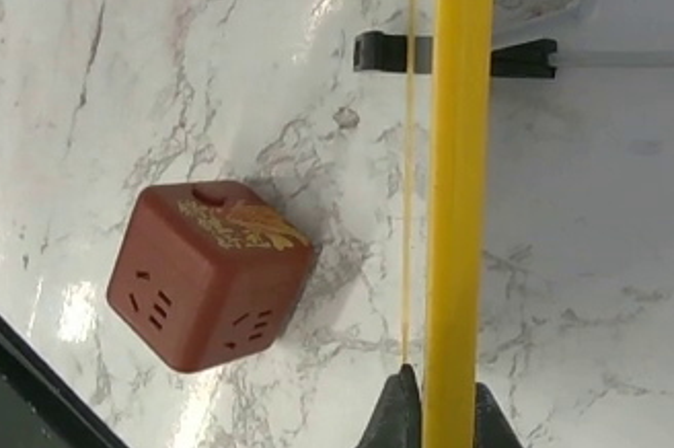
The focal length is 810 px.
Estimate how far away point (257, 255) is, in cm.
31.2
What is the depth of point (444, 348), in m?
0.091
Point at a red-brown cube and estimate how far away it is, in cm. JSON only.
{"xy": [210, 270], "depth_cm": 30.1}
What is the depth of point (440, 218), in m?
0.088
